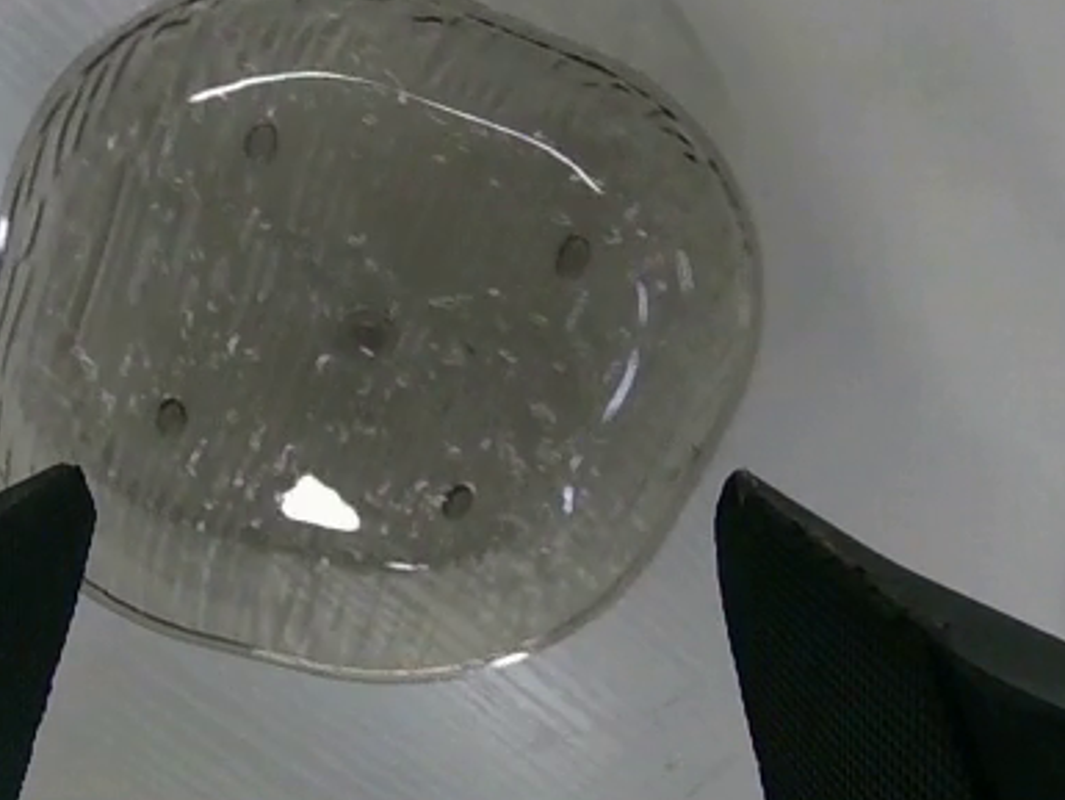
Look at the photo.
distance from camera to the round greyish dish ... 9 in.
width of the round greyish dish in scene ... 6 in.
